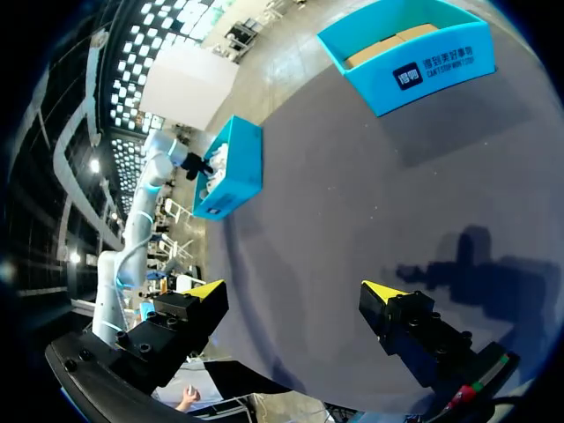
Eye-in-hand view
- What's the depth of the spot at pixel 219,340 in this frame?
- approx. 71.2 centimeters
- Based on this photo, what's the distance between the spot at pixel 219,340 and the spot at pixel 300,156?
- approx. 89.7 centimeters
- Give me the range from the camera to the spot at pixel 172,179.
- approx. 663.2 centimeters
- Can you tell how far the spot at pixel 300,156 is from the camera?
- approx. 49.8 centimeters
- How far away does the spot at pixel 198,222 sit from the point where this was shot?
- approx. 374.5 centimeters
